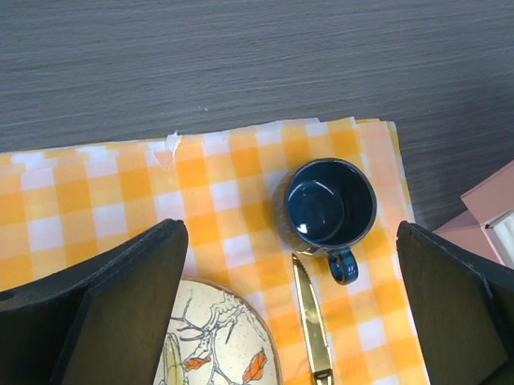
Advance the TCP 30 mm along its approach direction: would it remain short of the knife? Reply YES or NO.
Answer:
NO
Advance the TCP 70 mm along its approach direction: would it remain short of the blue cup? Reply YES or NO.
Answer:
YES
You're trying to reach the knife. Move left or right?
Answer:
Right, as far as I can tell.
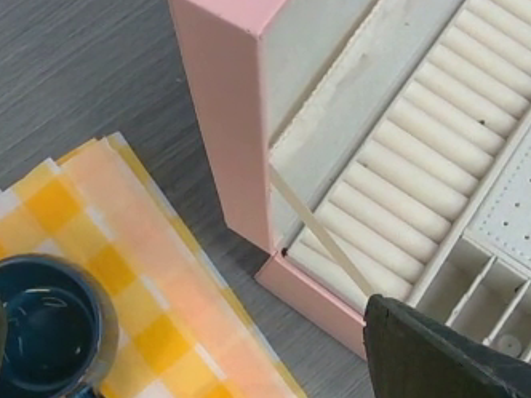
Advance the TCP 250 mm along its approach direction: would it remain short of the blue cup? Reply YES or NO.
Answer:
NO
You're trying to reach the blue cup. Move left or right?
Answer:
Left, as far as I can tell.
